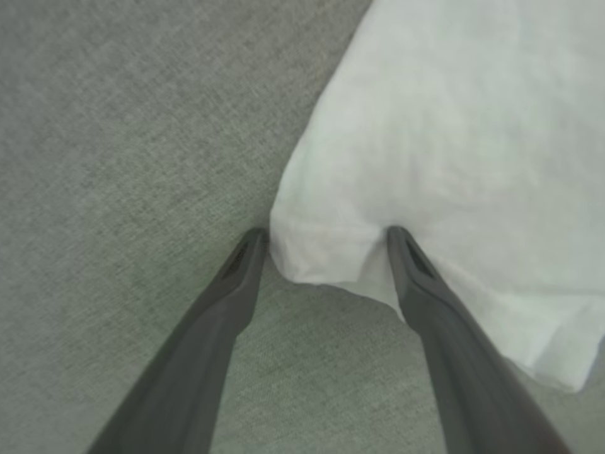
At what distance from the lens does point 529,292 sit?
0.319 feet

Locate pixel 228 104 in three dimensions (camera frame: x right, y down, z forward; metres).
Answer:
(-0.019, -0.031, 0.077)

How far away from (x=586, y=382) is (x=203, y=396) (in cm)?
13.8

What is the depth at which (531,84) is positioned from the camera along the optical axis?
0.248ft

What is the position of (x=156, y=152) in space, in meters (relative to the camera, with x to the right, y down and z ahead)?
(-0.039, -0.020, 0.083)

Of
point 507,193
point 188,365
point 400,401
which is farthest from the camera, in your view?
point 400,401

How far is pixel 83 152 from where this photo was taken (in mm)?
85

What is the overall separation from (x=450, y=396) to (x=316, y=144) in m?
0.065

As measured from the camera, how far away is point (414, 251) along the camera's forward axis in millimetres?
88

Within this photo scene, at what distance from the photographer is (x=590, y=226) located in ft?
0.290

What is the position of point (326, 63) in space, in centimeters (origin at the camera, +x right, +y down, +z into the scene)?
(0.6, -4.0, 7.2)

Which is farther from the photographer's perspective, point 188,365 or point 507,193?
point 507,193

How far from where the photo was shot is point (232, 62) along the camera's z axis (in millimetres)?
74

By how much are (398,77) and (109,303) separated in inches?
4.39

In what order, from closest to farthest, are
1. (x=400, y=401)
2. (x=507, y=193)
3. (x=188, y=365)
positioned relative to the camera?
1. (x=188, y=365)
2. (x=507, y=193)
3. (x=400, y=401)

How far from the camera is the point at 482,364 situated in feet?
0.195

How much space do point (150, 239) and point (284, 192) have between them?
0.043 meters

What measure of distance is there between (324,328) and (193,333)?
0.048m

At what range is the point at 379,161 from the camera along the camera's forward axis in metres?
0.084

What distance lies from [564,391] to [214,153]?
152 mm

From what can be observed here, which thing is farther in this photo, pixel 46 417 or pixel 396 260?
pixel 46 417

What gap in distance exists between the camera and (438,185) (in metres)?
0.086
